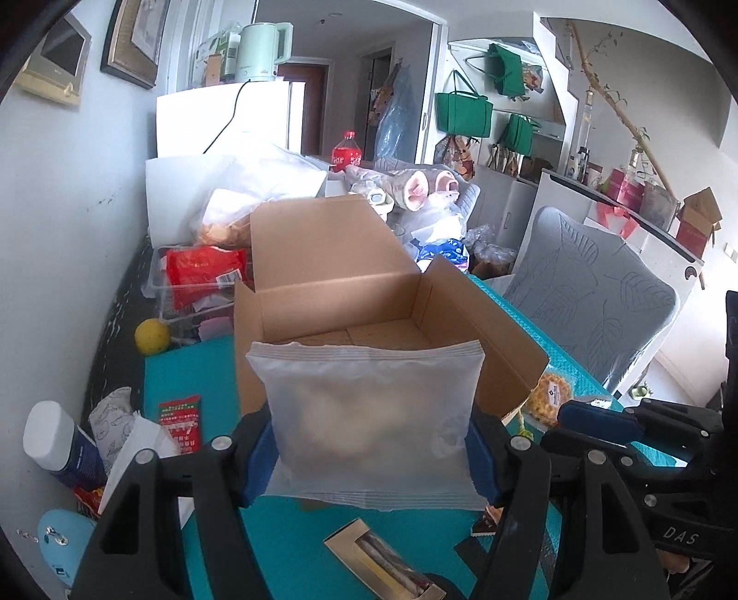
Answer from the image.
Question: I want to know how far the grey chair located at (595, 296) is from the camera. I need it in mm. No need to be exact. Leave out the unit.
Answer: 500

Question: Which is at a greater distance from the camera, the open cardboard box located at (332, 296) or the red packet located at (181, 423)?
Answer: open cardboard box

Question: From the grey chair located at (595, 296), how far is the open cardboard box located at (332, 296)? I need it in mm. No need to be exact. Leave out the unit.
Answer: 590

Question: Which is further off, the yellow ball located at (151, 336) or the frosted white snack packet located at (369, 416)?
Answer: yellow ball

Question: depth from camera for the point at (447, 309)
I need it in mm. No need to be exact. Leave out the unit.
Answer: 362

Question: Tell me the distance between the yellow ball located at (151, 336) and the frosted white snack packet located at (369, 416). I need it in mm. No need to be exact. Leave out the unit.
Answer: 375

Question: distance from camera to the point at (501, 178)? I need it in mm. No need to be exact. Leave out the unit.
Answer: 1882

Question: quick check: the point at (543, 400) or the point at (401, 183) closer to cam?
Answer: point at (543, 400)

